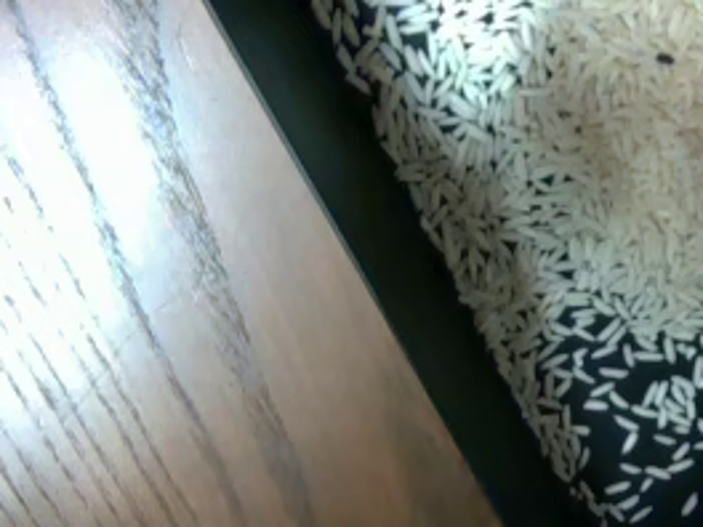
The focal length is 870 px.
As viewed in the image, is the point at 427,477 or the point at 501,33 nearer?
the point at 501,33

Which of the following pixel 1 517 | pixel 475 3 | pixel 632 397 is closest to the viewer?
pixel 475 3

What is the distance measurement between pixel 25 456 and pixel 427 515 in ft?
0.315

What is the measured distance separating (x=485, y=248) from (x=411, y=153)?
0.026m

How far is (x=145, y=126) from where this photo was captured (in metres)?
0.190

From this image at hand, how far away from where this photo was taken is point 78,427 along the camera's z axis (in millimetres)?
213

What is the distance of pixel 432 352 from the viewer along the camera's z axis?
191 mm

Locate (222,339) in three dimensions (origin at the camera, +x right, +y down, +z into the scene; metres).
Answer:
(-0.028, 0.018, 0.204)

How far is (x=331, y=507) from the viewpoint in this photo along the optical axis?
216 millimetres

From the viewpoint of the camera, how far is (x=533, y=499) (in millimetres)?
204

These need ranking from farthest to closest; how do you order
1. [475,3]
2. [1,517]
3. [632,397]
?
[1,517], [632,397], [475,3]

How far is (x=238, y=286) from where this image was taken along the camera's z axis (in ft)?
0.653

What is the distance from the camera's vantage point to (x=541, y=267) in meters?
0.188

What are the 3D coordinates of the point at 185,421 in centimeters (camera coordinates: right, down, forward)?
(-3.8, 3.7, 21.1)

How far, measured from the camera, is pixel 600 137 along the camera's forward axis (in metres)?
0.178

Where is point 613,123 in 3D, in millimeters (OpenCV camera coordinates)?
(55, -29, 177)

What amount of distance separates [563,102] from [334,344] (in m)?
0.075

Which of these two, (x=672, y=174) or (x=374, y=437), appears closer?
(x=672, y=174)

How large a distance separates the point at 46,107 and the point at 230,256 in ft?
0.151

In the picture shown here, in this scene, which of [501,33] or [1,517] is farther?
[1,517]

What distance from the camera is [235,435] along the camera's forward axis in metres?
0.212

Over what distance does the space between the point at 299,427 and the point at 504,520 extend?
0.175ft

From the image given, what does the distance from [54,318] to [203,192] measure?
1.77 inches
